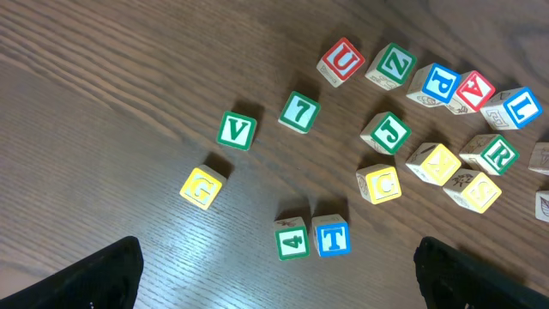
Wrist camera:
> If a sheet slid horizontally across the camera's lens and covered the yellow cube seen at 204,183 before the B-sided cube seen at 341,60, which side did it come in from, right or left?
Left.
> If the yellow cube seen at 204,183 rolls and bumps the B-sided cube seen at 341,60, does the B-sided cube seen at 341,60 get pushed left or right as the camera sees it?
Right.
